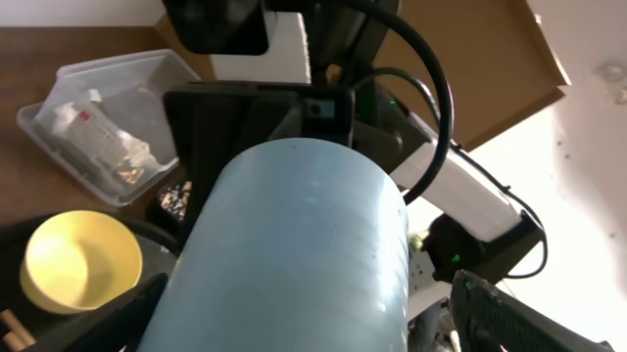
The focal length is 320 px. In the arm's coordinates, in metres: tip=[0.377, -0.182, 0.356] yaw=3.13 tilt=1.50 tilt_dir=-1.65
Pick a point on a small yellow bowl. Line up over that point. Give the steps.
Small yellow bowl: pixel (81, 265)
Going straight down, the gripper lands at: (310, 288)
Gap right in the image ≈ -0.025 m
Gap up in the image ≈ 0.210 m
Image right, in the arm's axes = (cos(yaw), sin(yaw)) = (cos(3.13), sin(3.13)) = (-1.000, 0.012)
Image up, in the arm's axes = (-sin(yaw), cos(yaw)) = (-0.012, -1.000)
Move = gap right · image right + gap up · image up = -0.025 · (-1.000, 0.012) + 0.210 · (-0.012, -1.000) = (0.022, -0.210) m
Target = tip + move = (0.377, -0.182) + (0.022, -0.210) = (0.399, -0.392) m
Length of the move = √(0.022² + (-0.210)²) = 0.211 m
Lined up already (within 0.02 m)? 0.211 ≥ 0.02, so no
